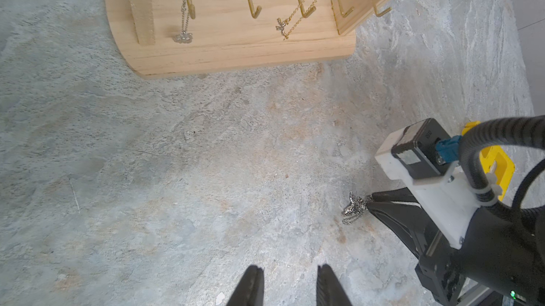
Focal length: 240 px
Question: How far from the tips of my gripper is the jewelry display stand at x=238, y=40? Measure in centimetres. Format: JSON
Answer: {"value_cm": 19.8}

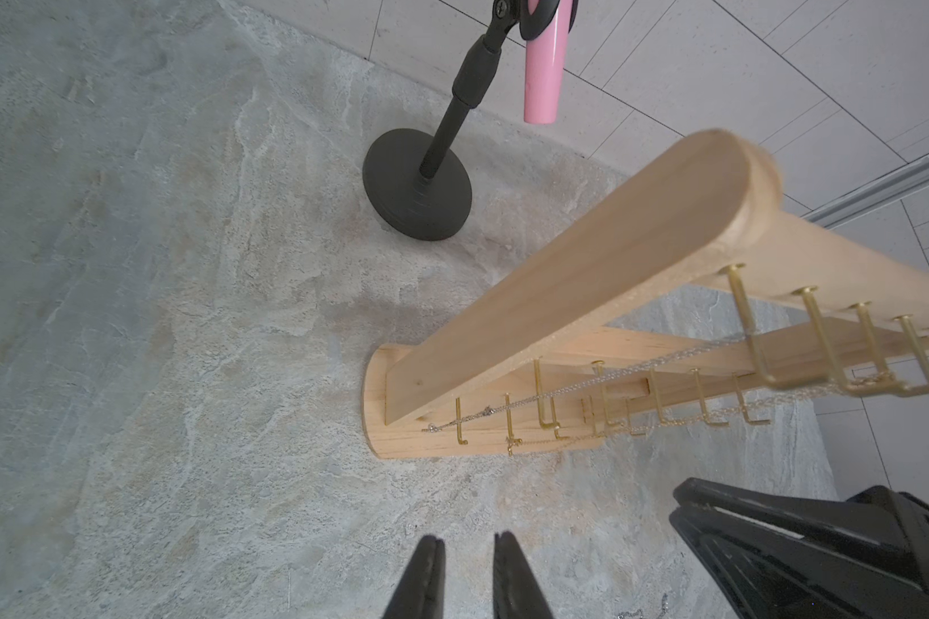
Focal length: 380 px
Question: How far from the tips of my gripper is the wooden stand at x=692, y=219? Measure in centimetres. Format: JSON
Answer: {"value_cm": 8.8}

